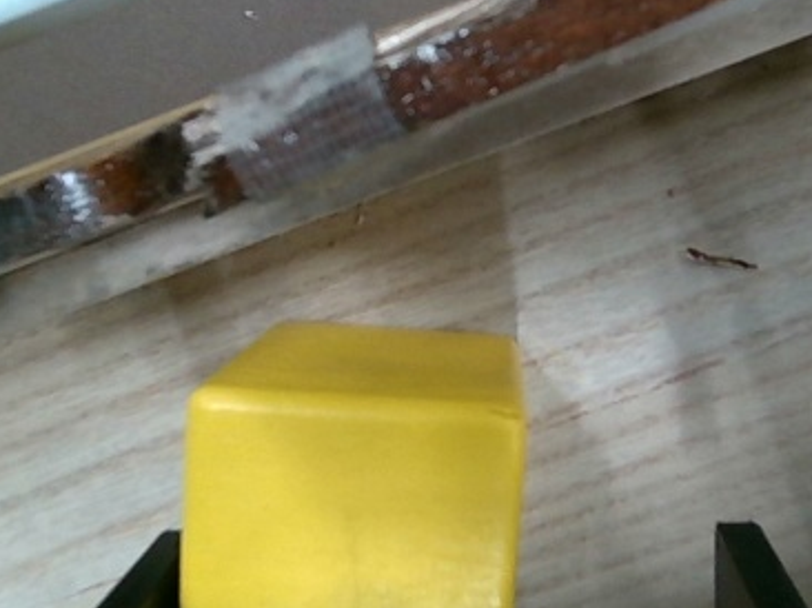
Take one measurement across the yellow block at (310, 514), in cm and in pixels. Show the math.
Actual size ~ 4.9 cm
Opposite edges: (185, 507), (517, 528)
Size in the image = sqrt((517 - 185)**2 + (528 - 507)**2) = 333 px
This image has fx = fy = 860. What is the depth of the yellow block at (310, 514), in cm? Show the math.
Depth = focal length * actual size / size in the image = 860 * 4.9 / 333 = 12.7 cm
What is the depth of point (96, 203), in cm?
11.0
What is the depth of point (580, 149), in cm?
17.0
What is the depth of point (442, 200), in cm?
17.1
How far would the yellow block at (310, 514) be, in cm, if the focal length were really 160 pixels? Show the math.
Depth = focal length * actual size / size in the image = 160 * 4.9 / 333 = 2.4 cm
